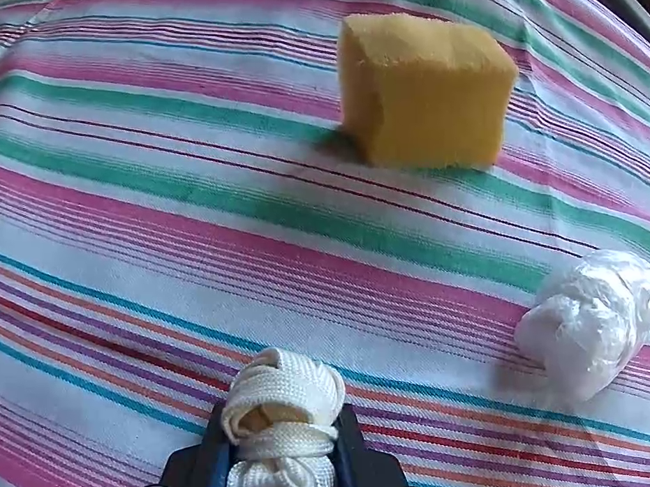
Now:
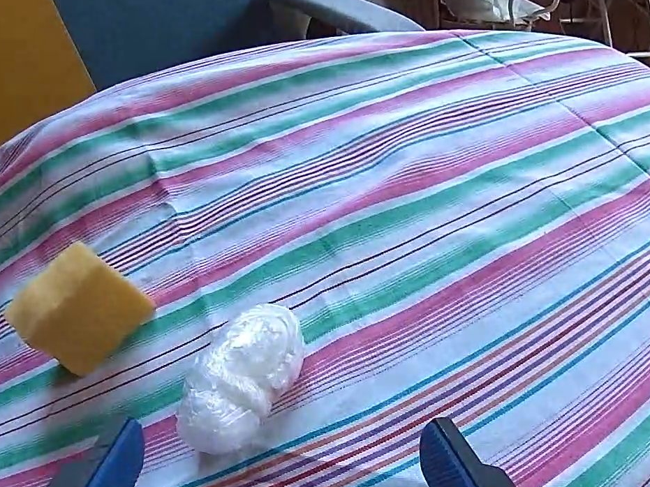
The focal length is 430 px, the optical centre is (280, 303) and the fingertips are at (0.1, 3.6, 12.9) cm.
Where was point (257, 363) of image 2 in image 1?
[644, 316]
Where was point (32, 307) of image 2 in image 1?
[413, 41]
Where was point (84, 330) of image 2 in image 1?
[443, 119]
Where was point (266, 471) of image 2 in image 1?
[558, 437]
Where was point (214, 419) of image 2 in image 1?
[606, 350]
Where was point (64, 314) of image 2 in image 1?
[447, 81]
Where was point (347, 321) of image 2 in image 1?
out of view
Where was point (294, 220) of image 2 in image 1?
[642, 202]
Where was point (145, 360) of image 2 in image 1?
[463, 208]
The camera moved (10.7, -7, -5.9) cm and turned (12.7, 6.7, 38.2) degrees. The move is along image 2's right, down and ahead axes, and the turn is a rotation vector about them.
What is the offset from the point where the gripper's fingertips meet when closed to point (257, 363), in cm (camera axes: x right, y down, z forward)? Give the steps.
In image 1: (644, 316)
Lens distortion: too large to triangulate
Estimated depth ≈ 18.3 cm
Right of the camera = (x - centre x) * depth / focal length = (257 - 280) * 18.3 / 430 = -1.0 cm
Down from the camera = (y - centre y) * depth / focal length = (363 - 303) * 18.3 / 430 = 2.6 cm
Offset = (right, down, depth) - fingertips = (-1.0, 2.6, 18.3) - (0.1, 3.6, 12.9) = (-1.1, -1.0, 5.4) cm
Between the fingers? no
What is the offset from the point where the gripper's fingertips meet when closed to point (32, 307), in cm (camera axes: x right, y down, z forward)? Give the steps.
In image 1: (413, 41)
Lens distortion: too large to triangulate
Estimated depth ≈ 20.6 cm
Right of the camera ≈ -13.5 cm
Down from the camera ≈ 0.2 cm
Offset = (right, down, depth) - fingertips = (-13.5, 0.2, 20.6) - (0.1, 3.6, 12.9) = (-13.6, -3.4, 7.7) cm
Between the fingers? no
